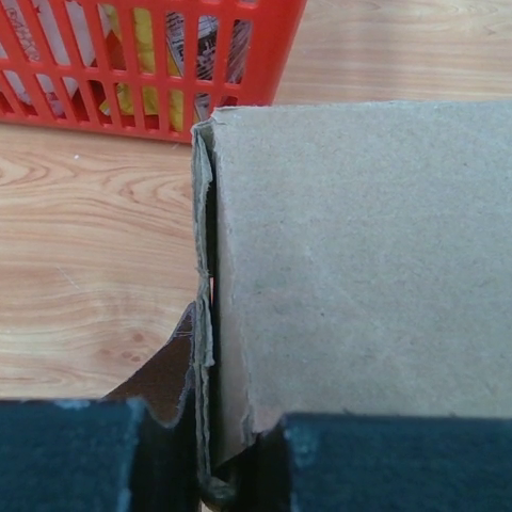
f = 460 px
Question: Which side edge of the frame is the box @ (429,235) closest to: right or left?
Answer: right

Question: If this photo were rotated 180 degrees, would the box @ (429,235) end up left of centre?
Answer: yes

